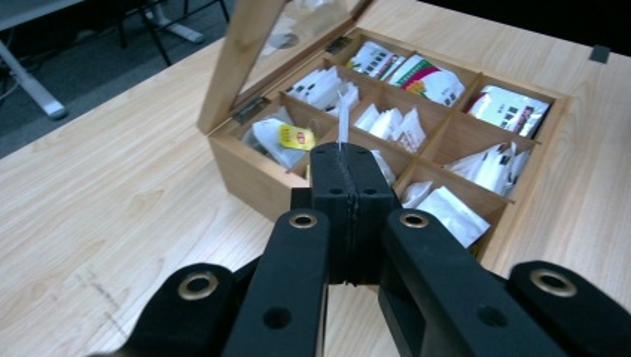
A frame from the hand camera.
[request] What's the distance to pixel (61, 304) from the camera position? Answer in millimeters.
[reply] 253
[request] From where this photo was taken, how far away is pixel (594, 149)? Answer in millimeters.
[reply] 347
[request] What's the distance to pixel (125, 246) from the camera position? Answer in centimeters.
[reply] 28.4
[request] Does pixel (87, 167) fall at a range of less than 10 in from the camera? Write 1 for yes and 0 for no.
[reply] 0
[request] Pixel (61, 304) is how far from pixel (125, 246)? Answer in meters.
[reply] 0.060
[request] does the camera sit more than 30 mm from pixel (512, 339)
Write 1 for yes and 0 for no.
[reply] 1
